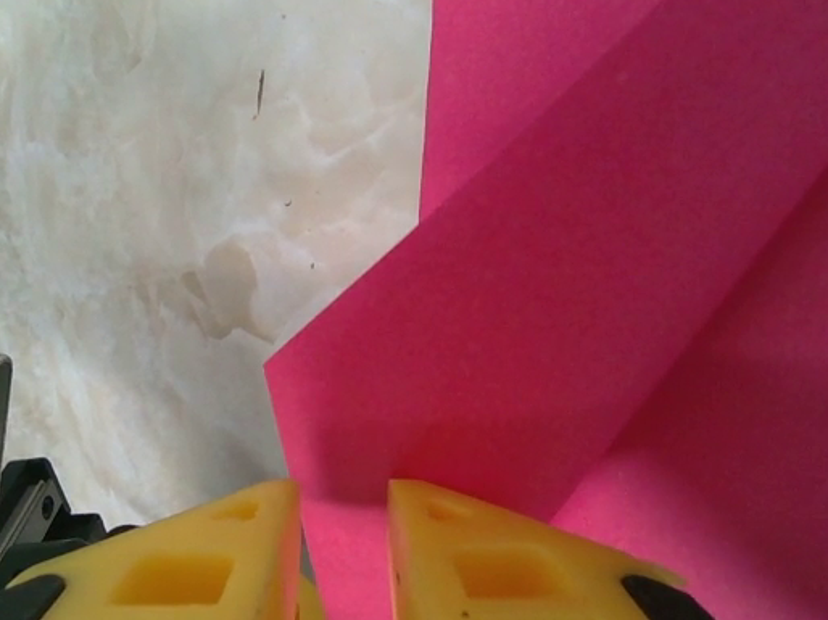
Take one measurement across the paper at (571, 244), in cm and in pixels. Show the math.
Actual span ≈ 5.0 cm
Edge pixels: (440, 141), (690, 339)
Apparent span = √((690 − 440)² + (339 − 141)²) = 319 px
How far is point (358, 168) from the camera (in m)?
0.13
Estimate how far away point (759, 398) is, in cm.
8.0
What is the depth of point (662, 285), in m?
0.08
